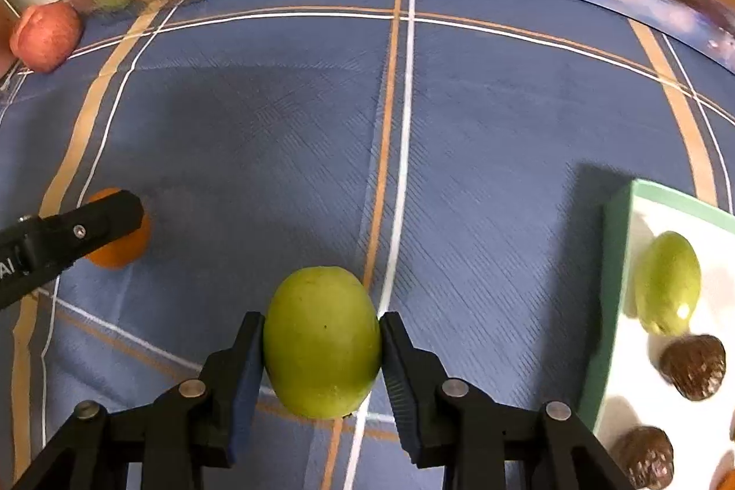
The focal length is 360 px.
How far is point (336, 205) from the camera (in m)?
0.165
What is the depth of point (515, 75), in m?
0.167
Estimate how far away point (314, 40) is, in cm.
19.9
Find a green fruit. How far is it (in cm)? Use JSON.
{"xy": [321, 343], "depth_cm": 9.7}
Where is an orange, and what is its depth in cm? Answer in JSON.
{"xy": [124, 250], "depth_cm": 14.6}
